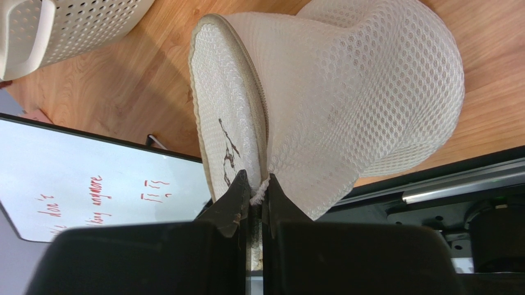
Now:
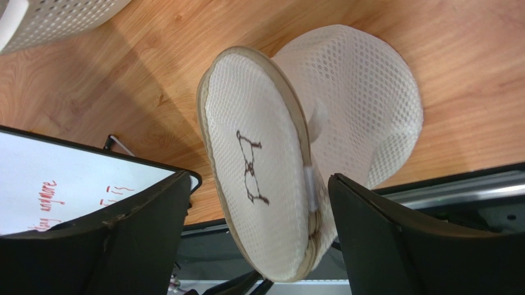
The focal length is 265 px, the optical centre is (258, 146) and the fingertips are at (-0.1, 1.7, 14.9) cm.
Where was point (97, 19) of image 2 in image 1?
[126, 22]
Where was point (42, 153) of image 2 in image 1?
[86, 149]
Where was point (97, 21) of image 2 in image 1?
[127, 25]
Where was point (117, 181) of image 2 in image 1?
[153, 175]
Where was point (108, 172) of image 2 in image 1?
[144, 166]
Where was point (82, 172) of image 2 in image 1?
[122, 167]
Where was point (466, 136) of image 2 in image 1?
[521, 101]
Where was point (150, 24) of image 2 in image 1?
[173, 22]
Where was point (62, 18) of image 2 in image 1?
[92, 22]
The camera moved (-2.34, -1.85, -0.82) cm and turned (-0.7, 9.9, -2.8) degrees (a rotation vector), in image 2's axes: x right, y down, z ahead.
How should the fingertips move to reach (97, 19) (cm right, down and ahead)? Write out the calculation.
Same point in image 1: (126, 22)
Lens distortion: small
Corrected for the turn = (126, 22) rotated by (0.7, -9.9, 2.8) degrees = (69, -4)
Disparity in x = 69 - 97 = -28 px
Pixels from centre = 69 - 258 = -189 px
Depth = (focal length × move right - pixels from centre × move ahead) / disparity = (265 × (-2.34) - (-189) × (-0.82)) / (-28) = (-620.1 - 154.98) / (-28) = -775.08 / (-28) = 27.7 cm
Right of the camera ≈ -17.1 cm
Down from the camera ≈ -13.5 cm
Offset = (right, down, depth) - fingertips = (-17.1, -13.5, 27.7) - (-0.1, 1.7, 14.9) = (-17.0, -15.2, 12.8) cm
Between the fingers? no
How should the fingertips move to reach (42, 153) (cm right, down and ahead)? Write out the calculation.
Same point in image 1: (86, 149)
Lens distortion: small
Corrected for the turn = (86, 149) rotated by (0.7, -9.9, 2.8) degrees = (12, 135)
Disparity in x = 12 - 42 = -30 px
Pixels from centre = 12 - 258 = -246 px
Depth = (focal length × move right - pixels from centre × move ahead) / disparity = (265 × (-2.34) - (-246) × (-0.82)) / (-30) = (-620.1 - 201.72) / (-30) = -821.82 / (-30) = 27.4 cm
Right of the camera ≈ -22.6 cm
Down from the camera ≈ 0.7 cm
Offset = (right, down, depth) - fingertips = (-22.6, 0.7, 27.4) - (-0.1, 1.7, 14.9) = (-22.5, -1.0, 12.5) cm
Between the fingers? no
